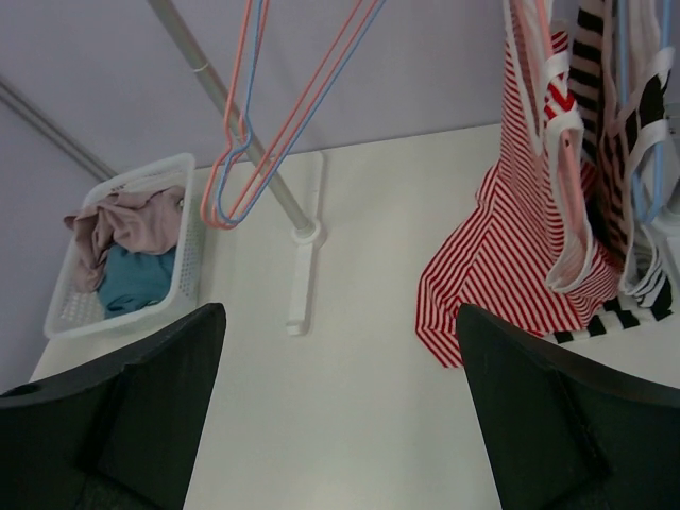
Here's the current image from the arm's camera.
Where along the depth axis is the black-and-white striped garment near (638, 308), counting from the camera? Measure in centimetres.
50.2
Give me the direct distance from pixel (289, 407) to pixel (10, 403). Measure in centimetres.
55.5
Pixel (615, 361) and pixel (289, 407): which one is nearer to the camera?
pixel (615, 361)
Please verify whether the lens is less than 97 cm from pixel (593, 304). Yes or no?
yes
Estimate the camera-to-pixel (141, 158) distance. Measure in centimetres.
94.1
